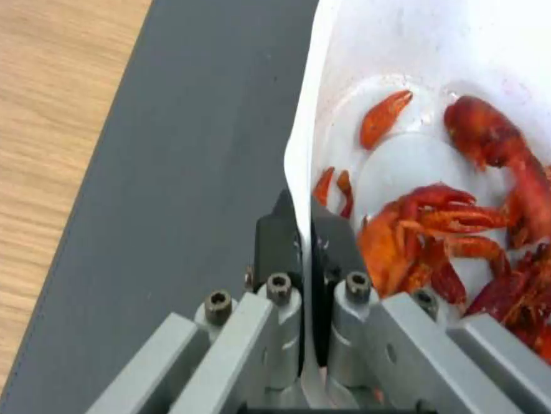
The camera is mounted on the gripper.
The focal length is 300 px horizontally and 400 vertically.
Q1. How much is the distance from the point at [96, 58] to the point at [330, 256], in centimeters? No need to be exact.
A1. Around 22 cm.

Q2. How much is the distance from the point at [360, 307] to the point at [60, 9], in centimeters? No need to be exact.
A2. Around 28 cm.

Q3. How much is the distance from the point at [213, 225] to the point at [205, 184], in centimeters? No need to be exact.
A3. Around 2 cm.

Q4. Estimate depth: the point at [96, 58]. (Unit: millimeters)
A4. Depth: 225 mm.

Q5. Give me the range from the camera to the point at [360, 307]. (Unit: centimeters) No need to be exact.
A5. 9 cm or so.

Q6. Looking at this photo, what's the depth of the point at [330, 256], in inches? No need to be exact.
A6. About 4 in.

